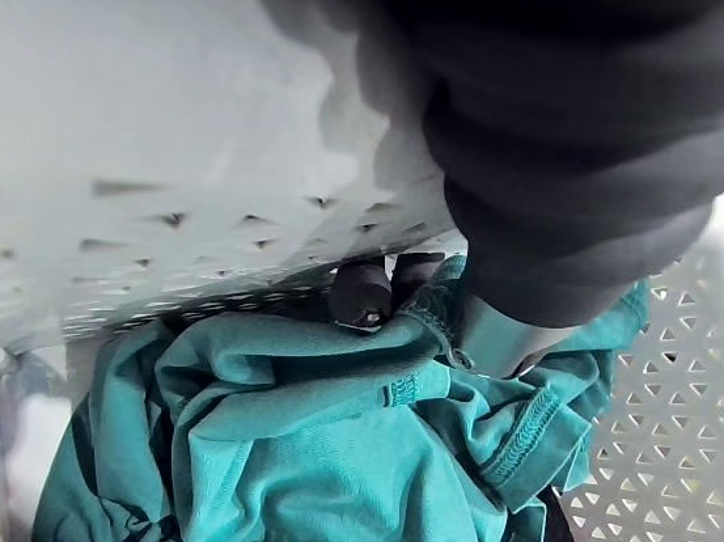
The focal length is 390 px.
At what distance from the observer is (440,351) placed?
10.0cm

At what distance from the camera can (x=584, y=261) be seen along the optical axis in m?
0.063

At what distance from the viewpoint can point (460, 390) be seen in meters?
0.157

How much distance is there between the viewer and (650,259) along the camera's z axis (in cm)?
6.4

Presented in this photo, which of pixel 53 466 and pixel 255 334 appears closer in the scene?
pixel 255 334

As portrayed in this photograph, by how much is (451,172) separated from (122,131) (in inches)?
1.83

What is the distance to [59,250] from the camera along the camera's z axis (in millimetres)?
80

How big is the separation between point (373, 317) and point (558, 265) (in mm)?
51

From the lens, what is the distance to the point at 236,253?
0.306 feet

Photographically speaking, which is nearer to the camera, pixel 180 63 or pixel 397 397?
pixel 180 63

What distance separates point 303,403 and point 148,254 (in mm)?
60

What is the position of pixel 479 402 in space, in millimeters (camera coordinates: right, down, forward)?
(47, 53, 156)

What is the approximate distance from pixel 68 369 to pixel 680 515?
12.01 inches

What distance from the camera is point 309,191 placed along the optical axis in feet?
0.249

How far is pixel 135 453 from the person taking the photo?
14.7 centimetres

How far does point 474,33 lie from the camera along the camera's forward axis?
0.044 metres

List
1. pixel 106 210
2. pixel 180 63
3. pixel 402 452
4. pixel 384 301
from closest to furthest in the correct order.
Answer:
pixel 180 63
pixel 106 210
pixel 384 301
pixel 402 452

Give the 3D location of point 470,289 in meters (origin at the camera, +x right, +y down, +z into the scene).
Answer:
(0.024, 0.004, 0.086)

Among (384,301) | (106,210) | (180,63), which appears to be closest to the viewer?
(180,63)

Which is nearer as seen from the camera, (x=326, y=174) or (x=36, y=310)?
(x=326, y=174)

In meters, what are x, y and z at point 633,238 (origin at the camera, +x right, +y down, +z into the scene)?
(0.043, -0.005, 0.061)

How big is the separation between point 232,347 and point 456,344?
0.227ft
